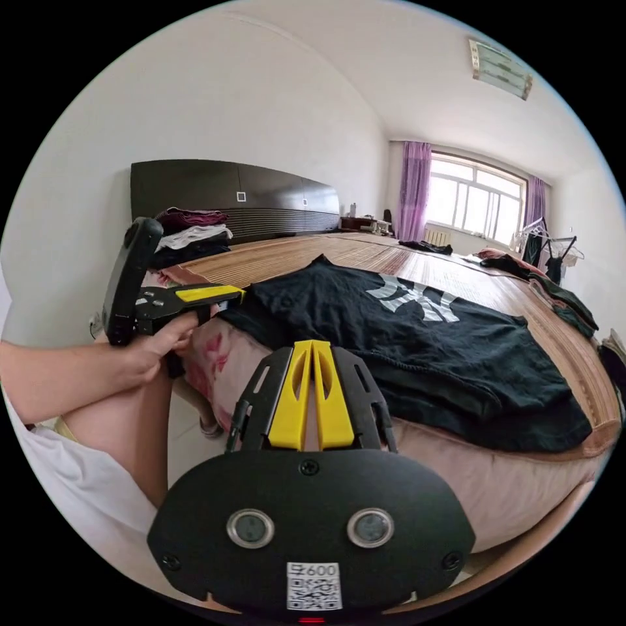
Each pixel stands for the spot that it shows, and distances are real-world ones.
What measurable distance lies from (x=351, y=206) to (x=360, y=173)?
0.895m

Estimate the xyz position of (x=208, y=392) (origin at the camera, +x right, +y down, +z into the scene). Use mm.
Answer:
(-208, 149, 327)

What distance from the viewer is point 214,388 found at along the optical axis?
0.942ft

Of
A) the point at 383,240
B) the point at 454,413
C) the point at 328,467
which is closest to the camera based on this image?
the point at 328,467

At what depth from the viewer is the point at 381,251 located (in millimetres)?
1015

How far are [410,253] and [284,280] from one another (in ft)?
3.247

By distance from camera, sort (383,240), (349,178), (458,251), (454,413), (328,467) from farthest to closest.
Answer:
(458,251) → (349,178) → (383,240) → (454,413) → (328,467)

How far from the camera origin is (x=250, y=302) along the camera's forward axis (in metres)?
0.351

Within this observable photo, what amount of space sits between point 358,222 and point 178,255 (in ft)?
9.202

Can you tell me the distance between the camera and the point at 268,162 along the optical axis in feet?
4.651

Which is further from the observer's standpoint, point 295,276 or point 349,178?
point 349,178

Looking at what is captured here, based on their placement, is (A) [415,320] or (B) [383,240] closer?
(A) [415,320]

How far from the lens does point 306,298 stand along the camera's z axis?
0.372 m

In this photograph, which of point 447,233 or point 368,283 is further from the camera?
point 447,233

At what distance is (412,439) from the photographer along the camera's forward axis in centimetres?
14.9

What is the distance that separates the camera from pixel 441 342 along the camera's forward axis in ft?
0.799

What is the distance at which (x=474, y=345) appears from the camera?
242 mm

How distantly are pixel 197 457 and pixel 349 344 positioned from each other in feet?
3.023

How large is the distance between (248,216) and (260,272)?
1213 mm

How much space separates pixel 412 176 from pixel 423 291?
5.181m

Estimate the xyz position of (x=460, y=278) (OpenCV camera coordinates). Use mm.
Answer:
(711, -199, 687)

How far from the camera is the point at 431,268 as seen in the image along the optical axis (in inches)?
30.21

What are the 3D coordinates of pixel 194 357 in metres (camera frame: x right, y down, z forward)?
(-0.242, 0.077, 0.336)
